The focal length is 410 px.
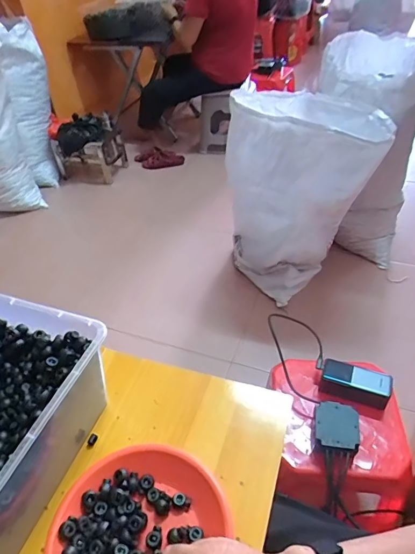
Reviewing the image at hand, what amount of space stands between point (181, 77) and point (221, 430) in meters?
1.561

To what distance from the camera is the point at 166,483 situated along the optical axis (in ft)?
1.608

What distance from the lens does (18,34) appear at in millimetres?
1541

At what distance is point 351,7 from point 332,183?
155.8 cm

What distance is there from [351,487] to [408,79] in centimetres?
93.5

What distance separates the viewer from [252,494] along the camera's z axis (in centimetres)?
48.1

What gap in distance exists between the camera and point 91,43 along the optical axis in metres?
1.707

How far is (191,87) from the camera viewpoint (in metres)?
1.764

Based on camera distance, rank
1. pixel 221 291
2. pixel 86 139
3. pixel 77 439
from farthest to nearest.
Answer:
pixel 86 139 > pixel 221 291 > pixel 77 439

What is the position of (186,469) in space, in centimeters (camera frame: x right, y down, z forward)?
(-2.5, 23.4, 49.4)

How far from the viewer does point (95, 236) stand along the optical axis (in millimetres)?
1865

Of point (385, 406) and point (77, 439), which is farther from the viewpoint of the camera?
point (385, 406)

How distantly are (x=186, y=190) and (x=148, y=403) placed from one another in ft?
4.550

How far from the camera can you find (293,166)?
1.043 meters

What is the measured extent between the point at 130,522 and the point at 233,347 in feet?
2.502

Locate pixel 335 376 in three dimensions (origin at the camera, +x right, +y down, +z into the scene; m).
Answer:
(0.246, 0.192, 0.784)

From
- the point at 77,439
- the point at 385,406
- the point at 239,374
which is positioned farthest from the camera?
the point at 239,374

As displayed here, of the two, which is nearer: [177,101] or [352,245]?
[352,245]

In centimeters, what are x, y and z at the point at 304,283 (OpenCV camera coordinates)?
(31.5, 2.2, 132.2)

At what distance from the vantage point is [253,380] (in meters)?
1.133

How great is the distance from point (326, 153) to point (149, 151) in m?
1.008

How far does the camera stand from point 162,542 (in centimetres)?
44.1

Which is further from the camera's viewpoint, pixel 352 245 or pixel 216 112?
pixel 216 112
